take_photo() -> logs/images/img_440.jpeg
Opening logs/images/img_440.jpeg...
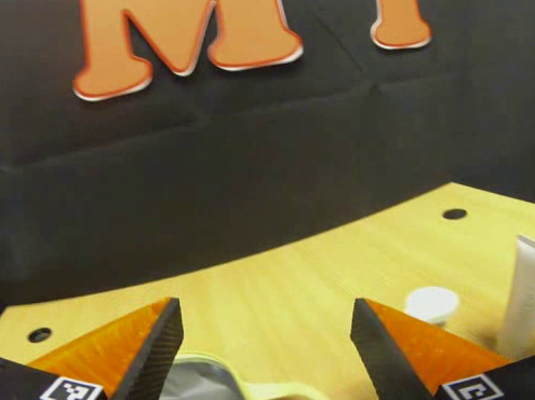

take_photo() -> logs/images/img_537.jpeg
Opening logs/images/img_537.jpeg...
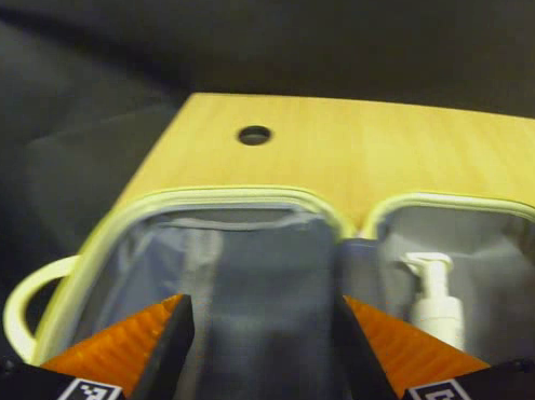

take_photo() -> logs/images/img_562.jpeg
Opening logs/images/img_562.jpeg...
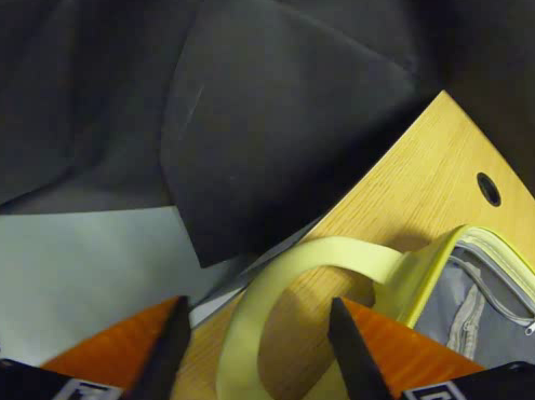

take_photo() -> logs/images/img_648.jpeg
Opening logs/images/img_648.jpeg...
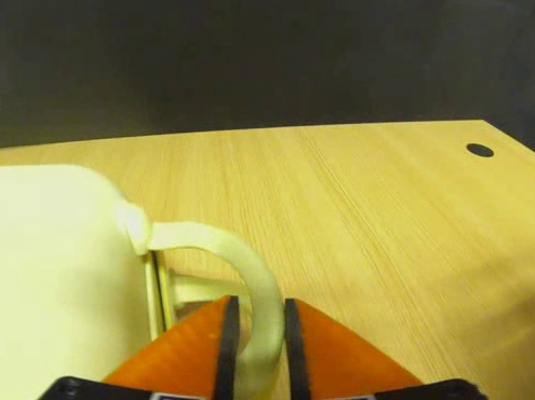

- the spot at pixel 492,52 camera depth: 54.0 cm
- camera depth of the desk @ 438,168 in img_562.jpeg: 35.5 cm
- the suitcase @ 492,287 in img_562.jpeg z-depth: 26.9 cm
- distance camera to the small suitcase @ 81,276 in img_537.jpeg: 26.4 cm
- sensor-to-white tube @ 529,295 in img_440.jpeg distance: 23.6 cm
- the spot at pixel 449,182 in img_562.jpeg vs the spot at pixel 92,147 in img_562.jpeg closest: The spot at pixel 449,182 in img_562.jpeg
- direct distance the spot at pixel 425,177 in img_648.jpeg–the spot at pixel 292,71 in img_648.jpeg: 29.0 cm
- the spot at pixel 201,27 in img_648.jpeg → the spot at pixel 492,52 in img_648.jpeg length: 57.6 cm
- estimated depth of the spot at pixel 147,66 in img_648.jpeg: 49.0 cm
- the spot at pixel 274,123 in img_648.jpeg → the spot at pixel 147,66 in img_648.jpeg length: 25.2 cm
